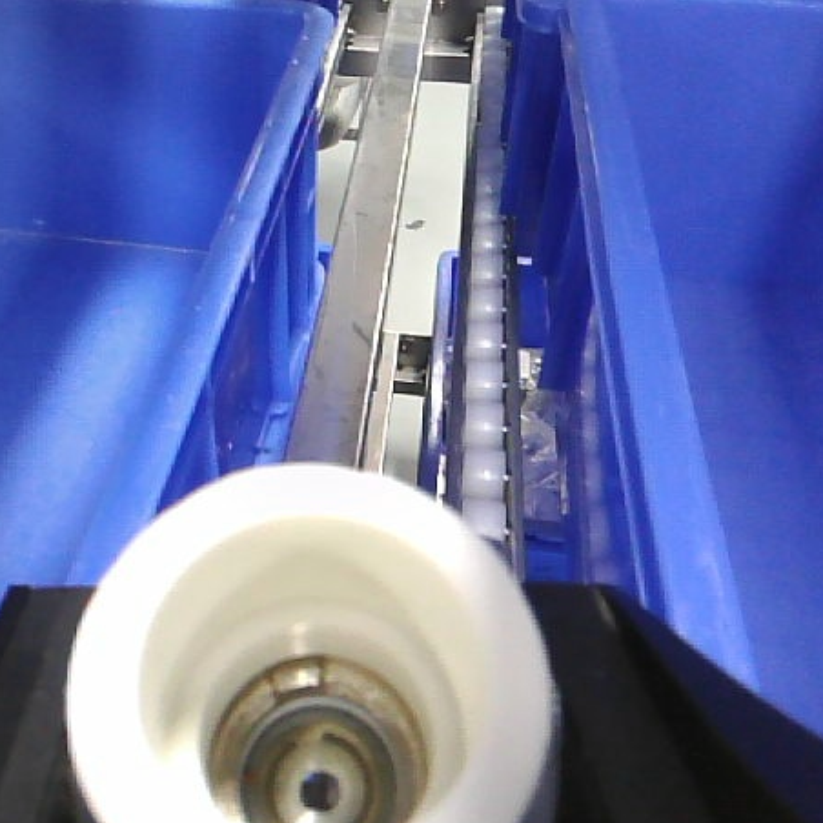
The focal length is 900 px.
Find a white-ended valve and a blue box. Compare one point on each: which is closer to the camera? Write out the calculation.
White-ended valve: at (306, 681), depth ≈ 10.3 cm
Blue box: at (24, 279), depth ≈ 57.9 cm
Comparison: 10.3 < 57.9
Answer: white-ended valve
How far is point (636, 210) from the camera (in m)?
0.330
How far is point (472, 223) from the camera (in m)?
0.636
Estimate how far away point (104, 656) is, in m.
0.083
